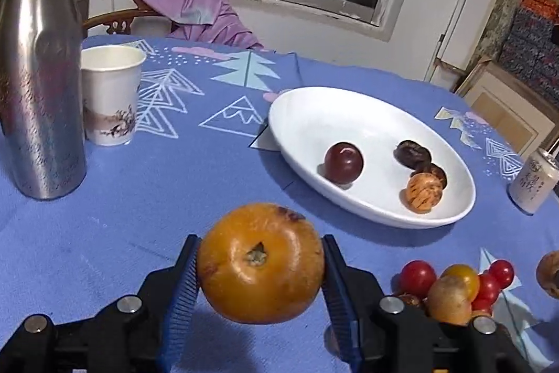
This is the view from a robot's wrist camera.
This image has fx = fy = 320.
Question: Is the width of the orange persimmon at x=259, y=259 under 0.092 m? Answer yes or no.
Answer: Yes

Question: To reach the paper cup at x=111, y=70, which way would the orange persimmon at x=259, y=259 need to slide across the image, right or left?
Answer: left

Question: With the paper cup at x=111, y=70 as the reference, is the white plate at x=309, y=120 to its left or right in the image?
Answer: right

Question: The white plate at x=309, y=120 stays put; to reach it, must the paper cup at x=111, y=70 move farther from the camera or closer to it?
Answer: farther

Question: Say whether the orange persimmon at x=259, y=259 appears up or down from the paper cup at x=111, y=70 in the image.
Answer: down

